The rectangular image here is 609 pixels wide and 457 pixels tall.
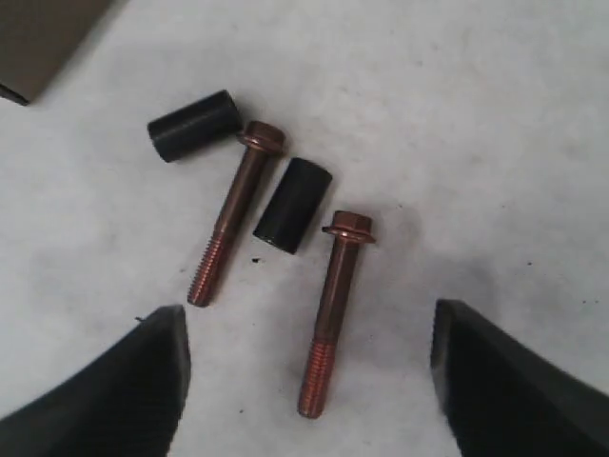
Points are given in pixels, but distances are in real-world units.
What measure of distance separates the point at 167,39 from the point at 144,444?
0.515 feet

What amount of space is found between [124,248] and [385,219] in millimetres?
100

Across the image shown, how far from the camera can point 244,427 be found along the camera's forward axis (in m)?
0.165

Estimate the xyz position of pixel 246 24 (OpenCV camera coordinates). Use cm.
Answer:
(-2.4, -7.5, 19.4)

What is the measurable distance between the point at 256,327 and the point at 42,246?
0.090m

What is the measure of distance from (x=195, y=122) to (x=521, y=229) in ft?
0.407

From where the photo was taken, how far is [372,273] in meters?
0.170

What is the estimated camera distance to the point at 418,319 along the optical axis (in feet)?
0.545

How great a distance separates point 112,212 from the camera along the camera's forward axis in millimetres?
184

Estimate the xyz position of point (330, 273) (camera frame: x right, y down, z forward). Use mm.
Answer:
(9, 23, 164)

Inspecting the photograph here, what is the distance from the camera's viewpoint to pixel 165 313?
0.363 ft

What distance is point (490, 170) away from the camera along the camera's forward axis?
6.82 inches

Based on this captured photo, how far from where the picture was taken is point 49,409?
0.074 meters

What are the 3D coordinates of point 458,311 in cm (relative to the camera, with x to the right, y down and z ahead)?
(3.5, 2.4, 10.8)

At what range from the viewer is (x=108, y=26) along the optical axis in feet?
0.654

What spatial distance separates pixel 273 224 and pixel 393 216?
4.5 centimetres

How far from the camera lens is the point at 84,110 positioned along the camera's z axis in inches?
7.60

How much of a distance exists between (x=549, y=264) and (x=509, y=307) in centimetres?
2.1
